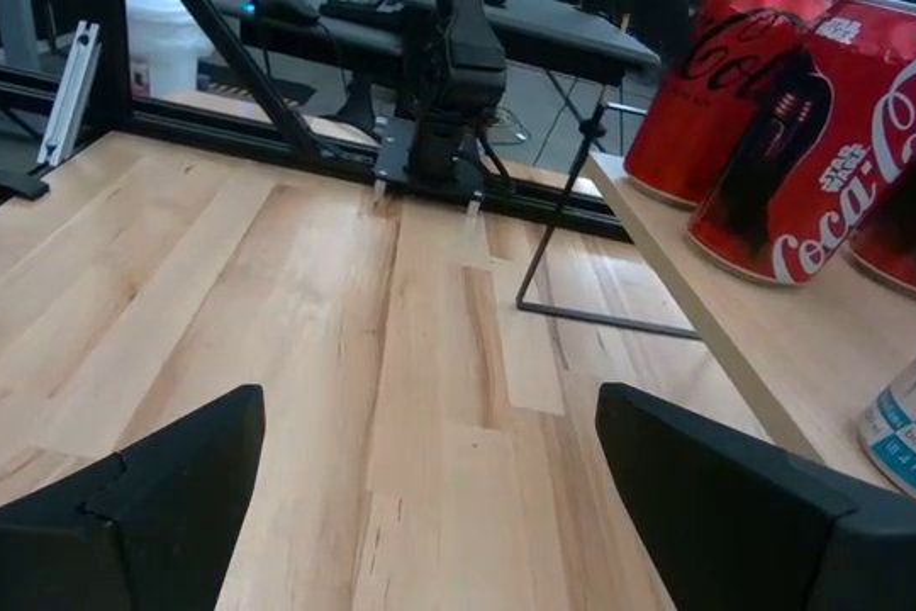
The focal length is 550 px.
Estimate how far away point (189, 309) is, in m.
0.397
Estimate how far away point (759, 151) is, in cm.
25.2
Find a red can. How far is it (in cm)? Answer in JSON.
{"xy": [833, 138], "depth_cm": 23.0}
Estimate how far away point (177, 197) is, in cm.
51.9
